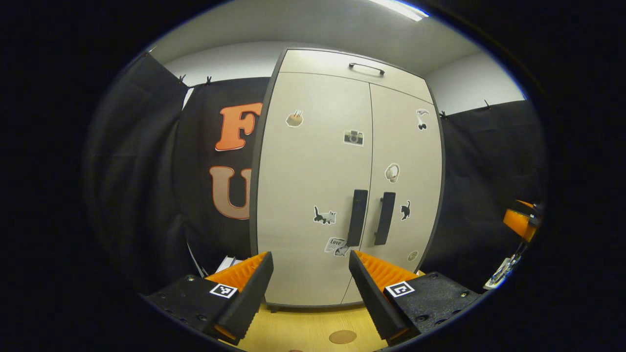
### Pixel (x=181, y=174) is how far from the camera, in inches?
26.1 in.

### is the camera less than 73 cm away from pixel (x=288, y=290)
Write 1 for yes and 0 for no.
1

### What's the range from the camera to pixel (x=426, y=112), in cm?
35.8 cm.

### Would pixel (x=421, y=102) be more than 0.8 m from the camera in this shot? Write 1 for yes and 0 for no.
0

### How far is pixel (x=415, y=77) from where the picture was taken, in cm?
36.6 cm.

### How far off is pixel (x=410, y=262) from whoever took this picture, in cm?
36.3 cm.

